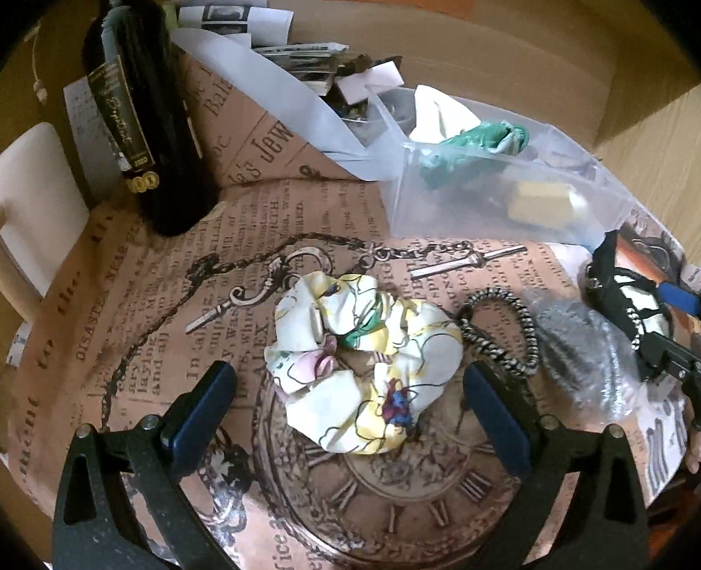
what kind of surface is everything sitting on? it's a brown vintage-style printed paper or cloth with newspaper text, keys and a clock face on it.
Range to the spot at pixel (145, 394)? Use cm. ~10.0 cm
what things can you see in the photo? a patterned scrunchie, a dark bottle, a clear plastic bin with stuff in it, a black and white braided loop, some crinkled clear plastic and a few papers.
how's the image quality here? fairly clear, a bit soft and grainy
Tell me the distance from the viewpoint to the point at pixel (366, 362). Use cm. ~11.8 cm
How much distance lies between the point at pixel (366, 362) and the spot at pixel (145, 394), point to point? Use cm. ~11.0 cm
Which one is less deep in the scene, the spot at pixel (556, 331) or the spot at pixel (271, 65)? the spot at pixel (556, 331)
